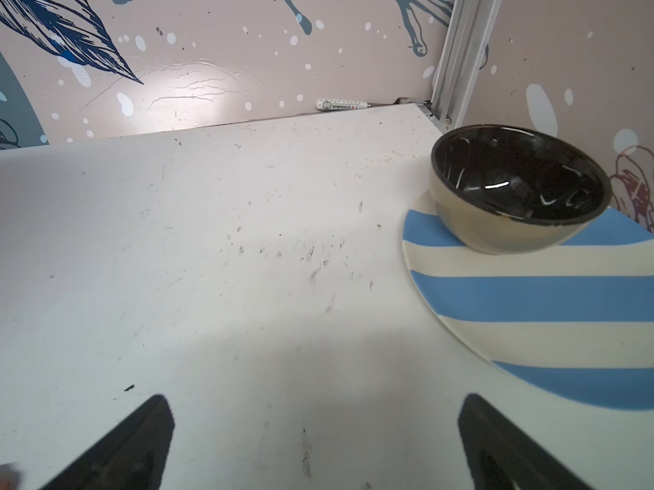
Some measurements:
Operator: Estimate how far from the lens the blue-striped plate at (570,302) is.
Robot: Approx. 0.210 metres
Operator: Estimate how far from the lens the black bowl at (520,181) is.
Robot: Approx. 0.239 metres
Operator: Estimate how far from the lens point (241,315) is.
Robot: Approx. 0.205 metres
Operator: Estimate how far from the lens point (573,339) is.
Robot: Approx. 0.193 metres
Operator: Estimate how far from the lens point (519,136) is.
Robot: Approx. 0.240 metres
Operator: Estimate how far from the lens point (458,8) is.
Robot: Approx. 0.385 metres
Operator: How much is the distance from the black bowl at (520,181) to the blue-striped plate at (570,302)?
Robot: Approx. 0.090 metres
